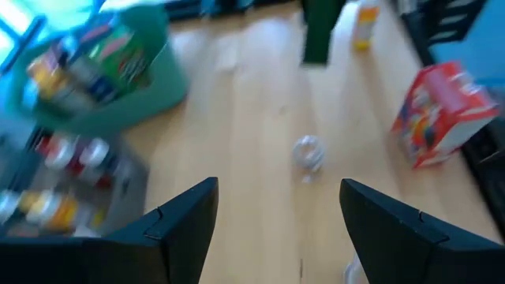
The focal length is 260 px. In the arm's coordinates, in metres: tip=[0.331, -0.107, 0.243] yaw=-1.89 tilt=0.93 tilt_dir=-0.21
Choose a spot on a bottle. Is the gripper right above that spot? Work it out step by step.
Bottle: at (358, 36)
Where the gripper would land: (294, 267)
Error right in the image ≈ 0.149 m
Error up in the image ≈ 0.371 m
Image right, in the arm's axes = (cos(yaw), sin(yaw)) = (cos(-1.89), sin(-1.89)) = (-0.314, -0.949)
Image up, in the arm's axes = (-sin(yaw), cos(yaw)) = (0.949, -0.314)
Move = error right · image right + error up · image up = 0.149 · (-0.314, -0.949) + 0.371 · (0.949, -0.314) = (0.305, -0.258) m
Goal = tip + move = (0.331, -0.107) + (0.305, -0.258) = (0.636, -0.365) m
Length of the move = √(0.305² + (-0.258)²) = 0.399 m
Lined up (within 0.02 m)? 0.399 ≥ 0.02, so no
